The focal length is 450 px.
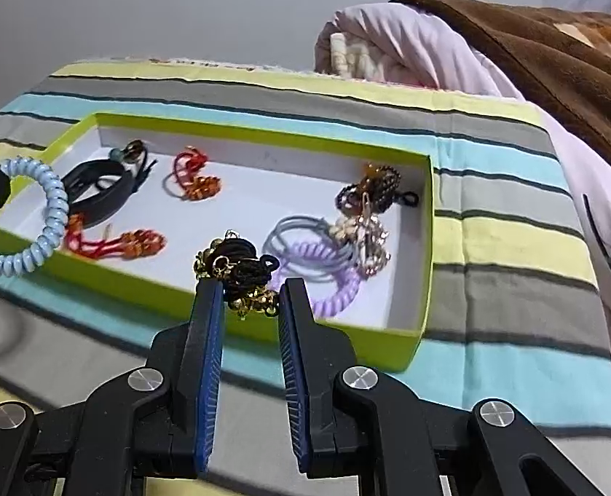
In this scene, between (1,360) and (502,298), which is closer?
(1,360)

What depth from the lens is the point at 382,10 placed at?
0.651m

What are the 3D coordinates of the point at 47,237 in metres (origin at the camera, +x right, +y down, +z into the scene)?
(-0.106, -0.001, 0.164)

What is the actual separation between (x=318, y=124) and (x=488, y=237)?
0.600 ft

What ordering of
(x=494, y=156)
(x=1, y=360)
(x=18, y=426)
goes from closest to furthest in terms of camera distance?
(x=18, y=426) < (x=1, y=360) < (x=494, y=156)

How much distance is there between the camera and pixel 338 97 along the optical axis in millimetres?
424

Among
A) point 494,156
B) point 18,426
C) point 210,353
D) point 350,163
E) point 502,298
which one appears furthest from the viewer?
point 494,156

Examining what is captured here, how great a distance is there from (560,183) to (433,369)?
0.215 meters

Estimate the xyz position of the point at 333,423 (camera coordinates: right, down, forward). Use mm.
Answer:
(6, 33, 79)

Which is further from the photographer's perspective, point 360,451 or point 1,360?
point 1,360

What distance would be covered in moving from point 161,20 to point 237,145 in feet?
3.623

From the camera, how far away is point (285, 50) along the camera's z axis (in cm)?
135.9

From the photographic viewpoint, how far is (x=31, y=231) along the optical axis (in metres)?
0.273

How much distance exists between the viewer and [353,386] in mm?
82

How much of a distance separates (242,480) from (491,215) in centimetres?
23.1

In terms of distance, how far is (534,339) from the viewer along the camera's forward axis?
226 mm

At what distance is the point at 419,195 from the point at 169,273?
0.575ft

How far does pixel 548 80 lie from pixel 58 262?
2.050ft

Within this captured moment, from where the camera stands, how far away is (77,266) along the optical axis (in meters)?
0.226

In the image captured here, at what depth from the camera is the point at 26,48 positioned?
109.6cm

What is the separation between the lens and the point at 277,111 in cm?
40.1

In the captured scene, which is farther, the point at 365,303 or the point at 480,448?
the point at 365,303

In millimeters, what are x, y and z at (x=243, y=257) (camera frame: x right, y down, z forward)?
(-18, 3, 131)
